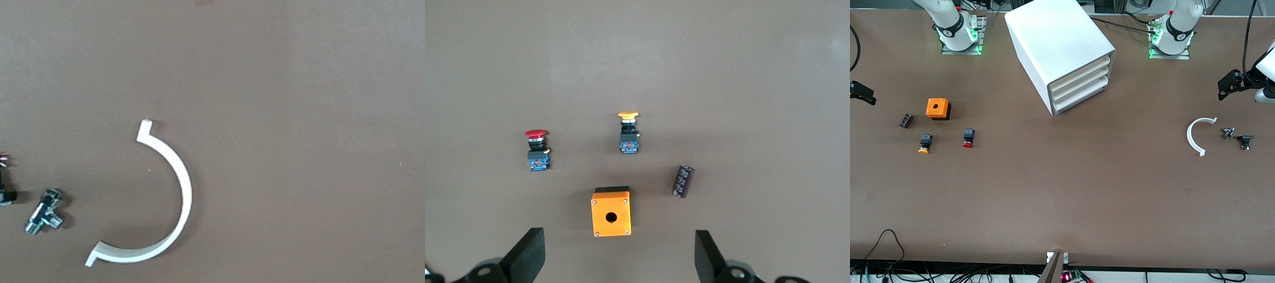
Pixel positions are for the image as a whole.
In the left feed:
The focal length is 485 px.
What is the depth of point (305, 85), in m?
0.584
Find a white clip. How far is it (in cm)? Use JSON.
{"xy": [186, 191], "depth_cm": 59.3}
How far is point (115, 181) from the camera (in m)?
0.603
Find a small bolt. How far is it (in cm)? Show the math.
Location: (47, 214)
Edge pixels: (40, 231), (61, 193)
Apparent size = √((61 - 40)² + (231 - 193)²) = 43 px
Physical size ≈ 5.6 cm
Distance = focal length · physical size / apparent size = 485 · 5.6 / 43 = 63.2 cm
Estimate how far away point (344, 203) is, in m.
0.598
